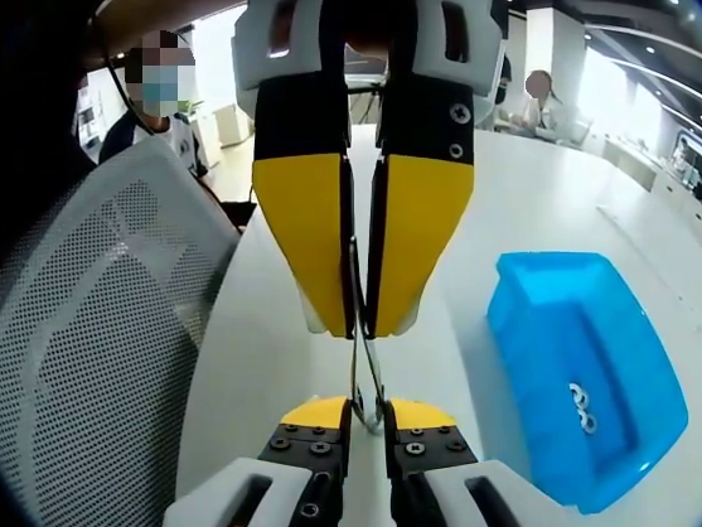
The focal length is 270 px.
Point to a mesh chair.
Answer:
(80, 351)

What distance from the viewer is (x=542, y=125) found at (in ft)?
5.296

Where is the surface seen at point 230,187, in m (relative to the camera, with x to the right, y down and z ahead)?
(-1.133, -0.717, 2.239)

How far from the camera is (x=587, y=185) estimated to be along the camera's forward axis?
39.2 cm

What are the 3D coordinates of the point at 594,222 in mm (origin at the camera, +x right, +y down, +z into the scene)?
(373, -72, 281)

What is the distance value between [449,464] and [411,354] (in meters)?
0.112

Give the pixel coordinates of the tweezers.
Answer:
[366,375]

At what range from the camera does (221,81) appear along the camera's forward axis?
314.5cm

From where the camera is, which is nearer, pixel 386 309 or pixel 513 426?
pixel 386 309

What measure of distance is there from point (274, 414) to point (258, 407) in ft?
0.037

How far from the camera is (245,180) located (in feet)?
7.511

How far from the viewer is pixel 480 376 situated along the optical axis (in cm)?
14.7

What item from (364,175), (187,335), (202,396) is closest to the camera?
(202,396)

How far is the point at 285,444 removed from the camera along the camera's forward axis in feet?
0.210

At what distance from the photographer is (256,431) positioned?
0.130 m

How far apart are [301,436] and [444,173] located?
85 millimetres

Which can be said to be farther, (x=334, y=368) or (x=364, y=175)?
(x=364, y=175)

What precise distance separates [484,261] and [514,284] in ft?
0.316

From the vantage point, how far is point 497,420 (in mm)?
122
